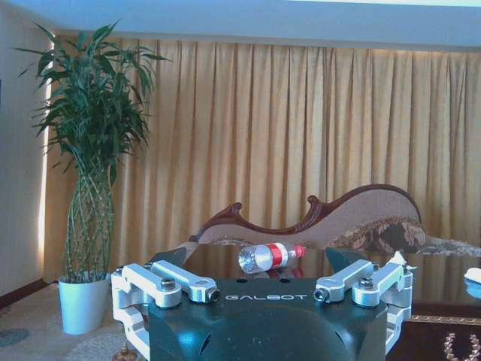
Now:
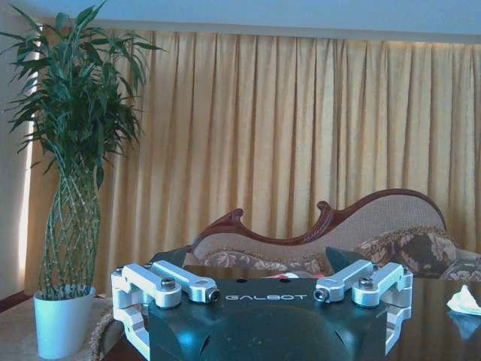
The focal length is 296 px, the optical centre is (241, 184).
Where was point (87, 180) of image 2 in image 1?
[102, 178]
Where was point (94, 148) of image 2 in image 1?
[109, 149]
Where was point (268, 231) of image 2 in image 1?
[264, 222]
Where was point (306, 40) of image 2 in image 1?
[298, 48]
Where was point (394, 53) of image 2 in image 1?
[379, 60]
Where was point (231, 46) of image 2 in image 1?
[229, 54]
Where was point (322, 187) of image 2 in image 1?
[312, 183]
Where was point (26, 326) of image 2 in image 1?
[48, 308]
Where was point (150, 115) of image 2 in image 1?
[156, 118]
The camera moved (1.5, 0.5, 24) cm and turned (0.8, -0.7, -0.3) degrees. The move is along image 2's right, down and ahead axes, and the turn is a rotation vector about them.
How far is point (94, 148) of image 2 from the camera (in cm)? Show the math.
Same point in image 1: (109, 149)
Lens distortion: small
Without the rotation = (109, 149) rotated by (-0.8, 0.7, 0.3) degrees = (114, 153)
Parallax in x = 114 - 94 = 20 px
Pixels from centre = 114 - 241 = -127 px
Depth = (focal length · move right - pixels from centre · move ahead) / parallax = (296 · 1.5 - (-127) · 24) / 20 = (444 - (-3048)) / 20 = 3492 / 20 = 174.6 cm
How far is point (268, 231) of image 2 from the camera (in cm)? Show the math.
Same point in image 1: (264, 222)
Lens distortion: small
Without the rotation = (264, 222) rotated by (-0.8, 0.7, 0.3) degrees = (267, 226)
Parallax in y = 226 - 231 = -5 px, too small to triangulate
Depth ≈ 241.4 cm
